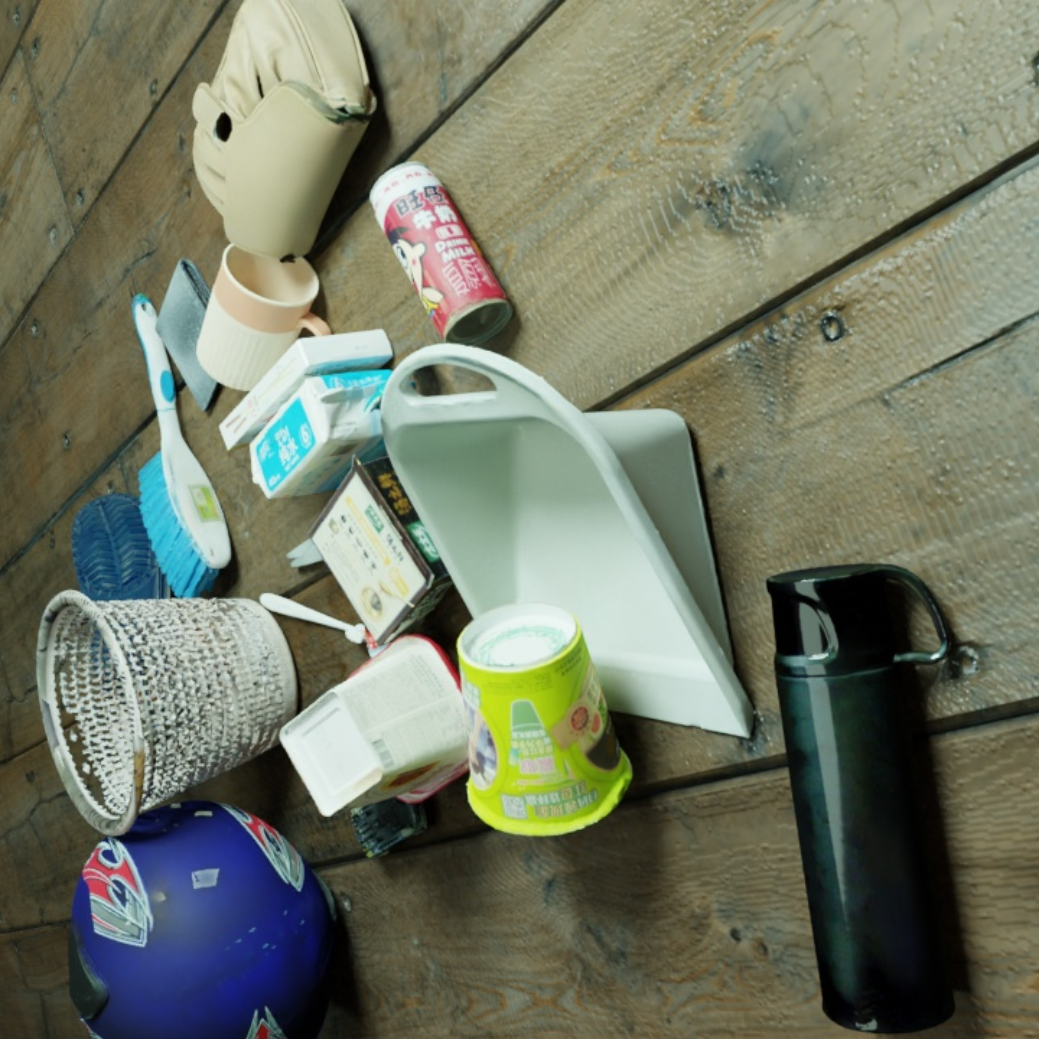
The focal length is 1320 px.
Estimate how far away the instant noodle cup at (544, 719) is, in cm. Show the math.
Opposite edges: (544, 604), (544, 836)
Real size ≈ 15.2 cm
Size in the image = 836 − 604 = 232 px
Distance from the camera = focal length × real size / size in the image = 1320 × 15.2 / 232 = 86.5 cm
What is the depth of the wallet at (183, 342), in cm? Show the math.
Opposite edges: (188, 259), (201, 409)
Real size ≈ 14.8 cm
Size in the image = √((201 − 188)² + (409 − 259)²) = 151 px
Distance from the camera = focal length × real size / size in the image = 1320 × 14.8 / 151 = 129.4 cm
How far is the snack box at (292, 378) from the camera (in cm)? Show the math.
Opposite edges: (219, 427), (386, 334)
Real size ≈ 15.8 cm
Size in the image = √((386 − 219)² + (427 − 334)²) = 191 px
Distance from the camera = focal length × real size / size in the image = 1320 × 15.8 / 191 = 109.2 cm
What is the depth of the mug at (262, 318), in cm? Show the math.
Opposite edges: (246, 250), (246, 392)
Real size ≈ 12.2 cm
Size in the image = 392 − 250 = 142 px
Distance from the camera = focal length × real size / size in the image = 1320 × 12.2 / 142 = 113.4 cm
